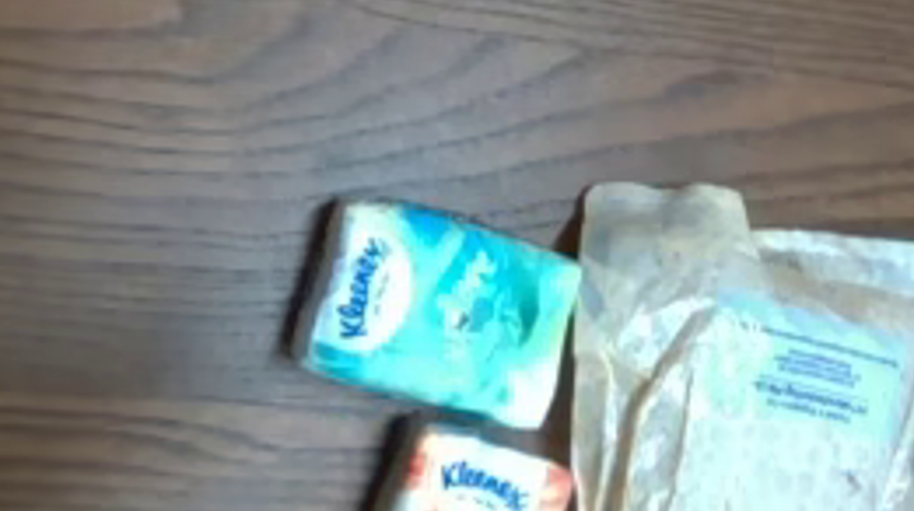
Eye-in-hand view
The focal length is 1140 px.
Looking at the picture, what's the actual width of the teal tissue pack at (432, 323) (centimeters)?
Roughly 5.3 cm
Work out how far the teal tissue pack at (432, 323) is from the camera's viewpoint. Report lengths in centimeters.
Roughly 32.7 cm
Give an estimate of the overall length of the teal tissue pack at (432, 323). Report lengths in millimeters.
Roughly 76 mm
